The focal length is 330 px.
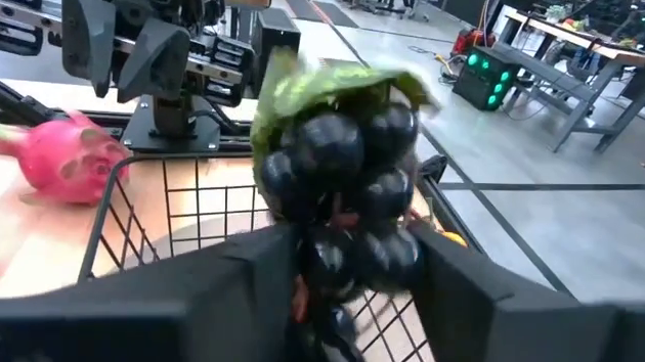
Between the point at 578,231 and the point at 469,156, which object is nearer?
the point at 578,231

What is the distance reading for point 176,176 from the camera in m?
0.432

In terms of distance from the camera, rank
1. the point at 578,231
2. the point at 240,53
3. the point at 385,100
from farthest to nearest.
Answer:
1. the point at 578,231
2. the point at 240,53
3. the point at 385,100

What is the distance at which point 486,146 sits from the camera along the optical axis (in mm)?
2562

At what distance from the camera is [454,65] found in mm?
4050

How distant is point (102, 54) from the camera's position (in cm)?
19.7

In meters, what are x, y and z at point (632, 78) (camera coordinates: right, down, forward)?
(2.700, -0.897, 2.872)

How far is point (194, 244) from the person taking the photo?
0.353 meters

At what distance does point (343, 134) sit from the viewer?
0.098m

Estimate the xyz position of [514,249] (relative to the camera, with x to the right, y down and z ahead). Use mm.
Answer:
(954, 338, 1646)

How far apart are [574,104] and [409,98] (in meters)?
3.669

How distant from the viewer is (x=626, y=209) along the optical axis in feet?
7.081

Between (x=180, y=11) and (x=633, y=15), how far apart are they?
3.376 meters

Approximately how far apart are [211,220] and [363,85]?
323 millimetres

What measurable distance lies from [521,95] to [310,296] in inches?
162.13

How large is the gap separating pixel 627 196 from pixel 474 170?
1.117 meters

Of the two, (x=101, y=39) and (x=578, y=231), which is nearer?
(x=101, y=39)

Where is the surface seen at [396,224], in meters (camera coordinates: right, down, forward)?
(0.022, 0.013, 0.098)

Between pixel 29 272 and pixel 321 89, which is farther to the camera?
pixel 29 272

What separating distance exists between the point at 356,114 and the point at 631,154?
3.928 meters

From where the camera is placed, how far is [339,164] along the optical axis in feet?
0.322

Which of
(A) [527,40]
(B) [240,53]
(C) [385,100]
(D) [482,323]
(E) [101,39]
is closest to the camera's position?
(D) [482,323]

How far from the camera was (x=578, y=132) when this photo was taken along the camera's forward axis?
3.136 metres
